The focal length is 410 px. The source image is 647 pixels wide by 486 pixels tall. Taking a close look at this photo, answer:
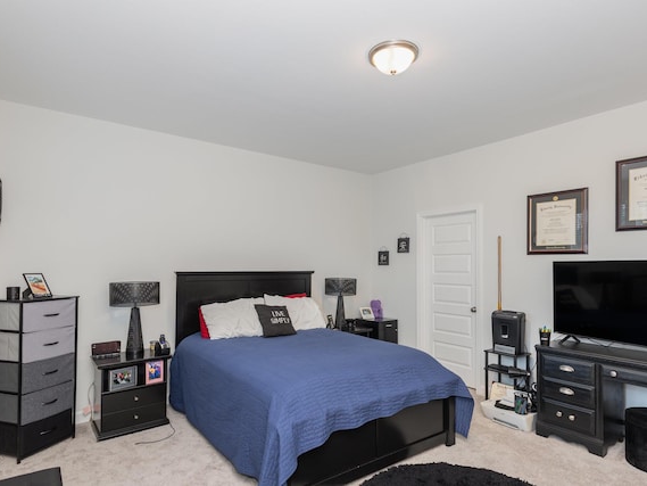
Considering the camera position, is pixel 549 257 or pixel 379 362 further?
pixel 549 257

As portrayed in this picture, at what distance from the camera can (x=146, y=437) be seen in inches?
126

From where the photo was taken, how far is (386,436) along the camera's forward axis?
272cm

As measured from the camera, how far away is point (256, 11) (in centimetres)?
207

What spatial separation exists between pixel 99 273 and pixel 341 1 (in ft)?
9.96

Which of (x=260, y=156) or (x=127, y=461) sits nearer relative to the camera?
(x=127, y=461)

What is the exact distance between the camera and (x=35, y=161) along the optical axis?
11.1 ft

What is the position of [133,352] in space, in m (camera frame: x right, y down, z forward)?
(-1.62, 0.93, 3.48)

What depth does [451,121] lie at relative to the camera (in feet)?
11.9

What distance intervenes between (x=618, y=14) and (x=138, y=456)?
13.0 feet

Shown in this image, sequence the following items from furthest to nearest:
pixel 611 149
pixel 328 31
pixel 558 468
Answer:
pixel 611 149
pixel 558 468
pixel 328 31

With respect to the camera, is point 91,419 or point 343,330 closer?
point 91,419

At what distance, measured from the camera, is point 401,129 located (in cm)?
383

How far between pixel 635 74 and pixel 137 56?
325 cm

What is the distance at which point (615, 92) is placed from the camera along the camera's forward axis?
3032mm

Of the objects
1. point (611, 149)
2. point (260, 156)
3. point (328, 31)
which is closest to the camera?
point (328, 31)

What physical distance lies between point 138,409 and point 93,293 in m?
1.08

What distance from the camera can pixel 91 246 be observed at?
3619 mm

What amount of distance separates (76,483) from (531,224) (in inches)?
163

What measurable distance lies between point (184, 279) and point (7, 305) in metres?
1.45

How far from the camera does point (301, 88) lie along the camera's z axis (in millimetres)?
2967

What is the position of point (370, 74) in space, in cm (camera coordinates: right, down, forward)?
(31, -113, 275)

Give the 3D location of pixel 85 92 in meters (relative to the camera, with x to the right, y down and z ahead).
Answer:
(-1.80, -1.13, 3.09)
